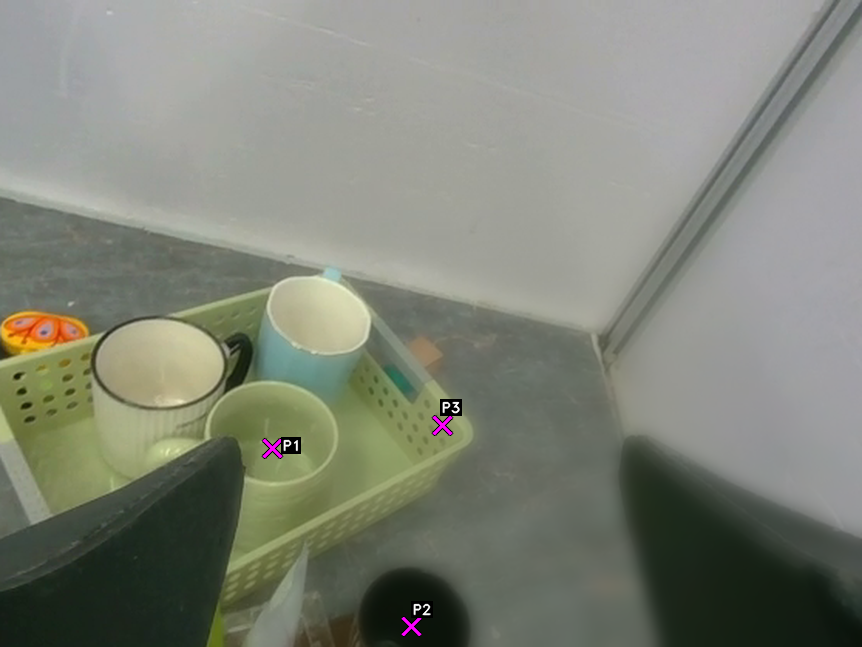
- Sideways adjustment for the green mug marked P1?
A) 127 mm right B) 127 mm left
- B
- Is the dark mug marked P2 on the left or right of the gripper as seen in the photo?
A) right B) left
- B
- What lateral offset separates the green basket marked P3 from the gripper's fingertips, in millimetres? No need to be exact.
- 6 mm right
